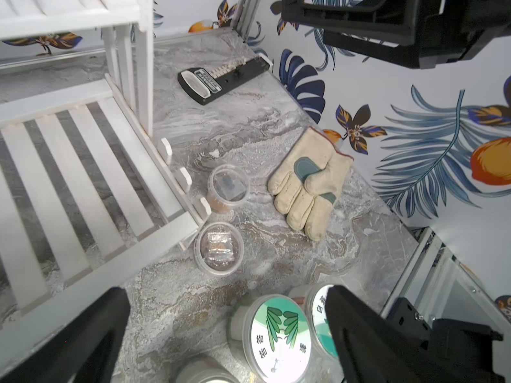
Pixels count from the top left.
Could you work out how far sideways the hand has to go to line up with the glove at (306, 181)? Estimate: 16.5 centimetres to the right.
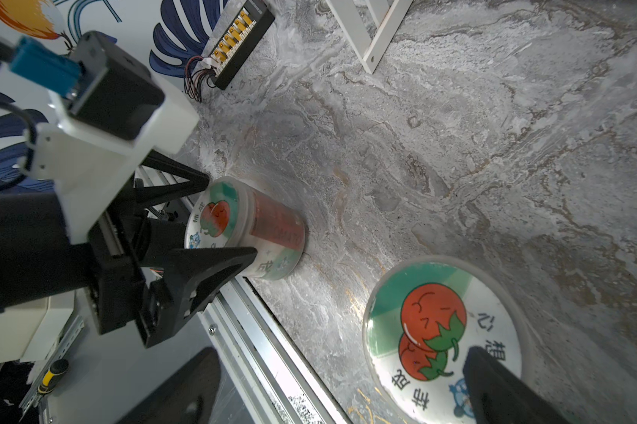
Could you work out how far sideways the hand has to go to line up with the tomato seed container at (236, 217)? Estimate: 9.1 centimetres to the left.
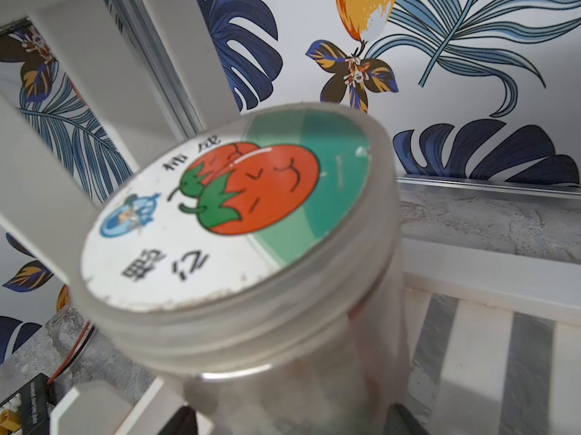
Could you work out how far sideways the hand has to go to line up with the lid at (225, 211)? Estimate: 1.7 centimetres to the left.
